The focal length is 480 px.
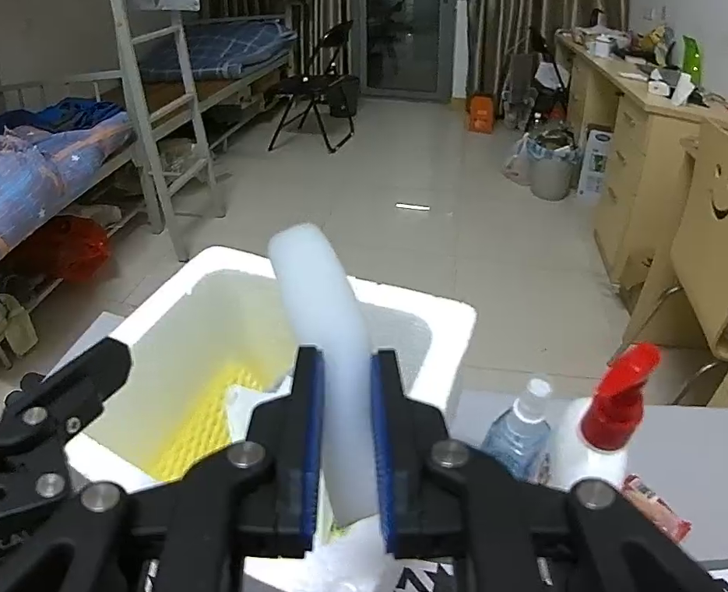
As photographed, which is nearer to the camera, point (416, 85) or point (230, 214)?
point (230, 214)

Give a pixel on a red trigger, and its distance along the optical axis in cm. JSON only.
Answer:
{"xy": [603, 426], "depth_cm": 19.4}

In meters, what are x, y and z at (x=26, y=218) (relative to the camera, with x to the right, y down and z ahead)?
(-0.898, -0.180, 1.028)

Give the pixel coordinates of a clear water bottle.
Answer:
[517,426]

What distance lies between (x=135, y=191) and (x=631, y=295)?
2251 mm

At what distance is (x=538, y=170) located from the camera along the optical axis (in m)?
2.22

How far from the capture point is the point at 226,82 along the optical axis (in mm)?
2505

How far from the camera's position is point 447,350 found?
0.761 feet

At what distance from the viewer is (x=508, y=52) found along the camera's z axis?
298.7 centimetres

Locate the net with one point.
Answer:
[205, 410]

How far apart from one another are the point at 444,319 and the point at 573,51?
8.883ft

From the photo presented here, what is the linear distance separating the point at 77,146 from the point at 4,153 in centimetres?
35.0

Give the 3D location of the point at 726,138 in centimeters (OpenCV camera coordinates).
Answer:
(79.8, -31.1, 77.5)

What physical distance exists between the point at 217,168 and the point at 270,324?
249.2cm

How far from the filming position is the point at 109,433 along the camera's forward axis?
22.2 cm

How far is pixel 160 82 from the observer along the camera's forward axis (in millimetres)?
2497

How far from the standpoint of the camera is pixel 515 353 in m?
1.50

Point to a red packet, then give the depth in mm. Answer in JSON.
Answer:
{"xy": [657, 504], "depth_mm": 285}

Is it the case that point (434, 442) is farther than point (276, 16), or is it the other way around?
point (276, 16)

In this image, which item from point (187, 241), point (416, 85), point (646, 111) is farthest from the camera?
point (416, 85)

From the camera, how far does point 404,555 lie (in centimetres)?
7.1

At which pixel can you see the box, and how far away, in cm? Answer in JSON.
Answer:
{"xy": [190, 286], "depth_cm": 27.3}

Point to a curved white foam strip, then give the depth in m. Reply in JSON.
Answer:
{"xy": [322, 301], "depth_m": 0.142}
